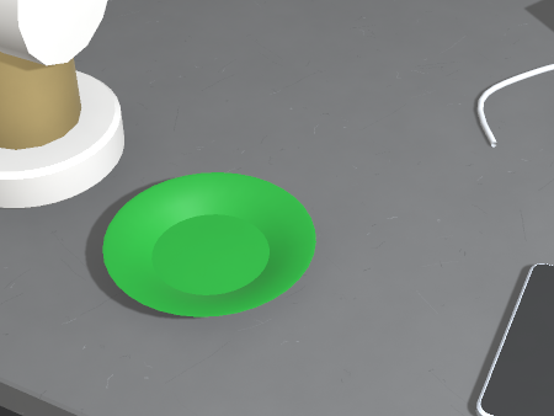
ok so the point at [70, 128] and the point at [280, 340], which one is further away from the camera in this shot
Tell me briefly. The point at [70, 128] is the farther one.
Quick one: depth of the point at [496, 52]? I need it in cm. No need to be exact. Tell me briefly. It's roughly 100 cm from the lens.
depth of the point at [180, 177]
I need it in cm. No need to be exact. Tell me briefly. Close to 86 cm.
Work out how far the point at [46, 121] is from the camera's viewpoint. I need it in cm. No need to be exact. Tell me briefly. 85 cm or so.
Estimate how far from the lens the point at [297, 337] is. I need it in cm. No need to be exact. Tell me briefly. Maybe 76 cm.
Would you say the point at [15, 321] sits under 150 cm away from the camera? yes
need distance the point at [15, 321] to the point at [297, 337]
I need it in cm. No need to be exact. Tell me briefly. roughly 19 cm
